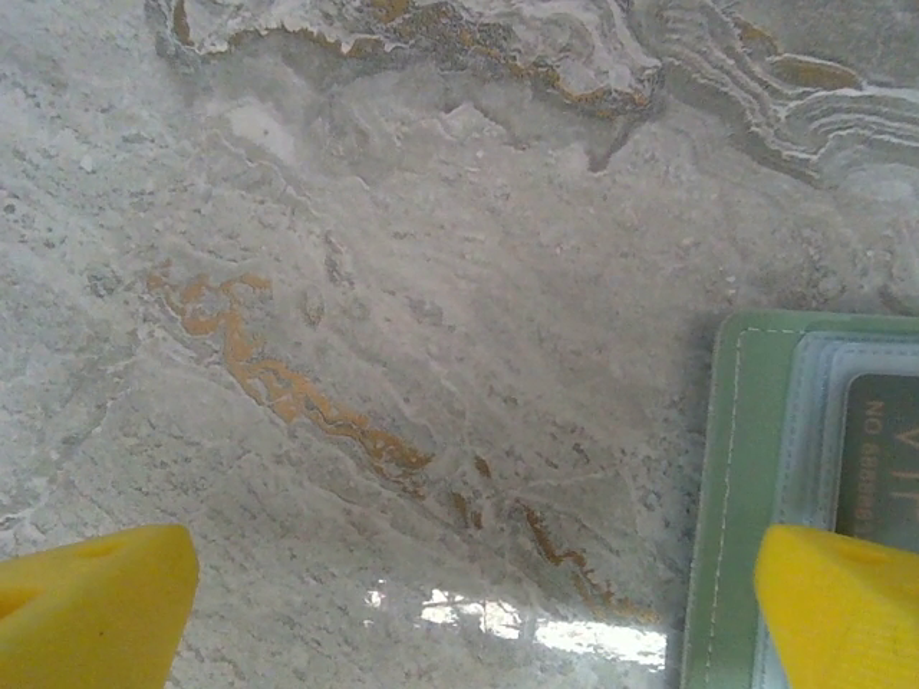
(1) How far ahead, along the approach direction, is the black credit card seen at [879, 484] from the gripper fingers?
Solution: 0.3 inches
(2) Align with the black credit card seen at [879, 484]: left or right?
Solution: right
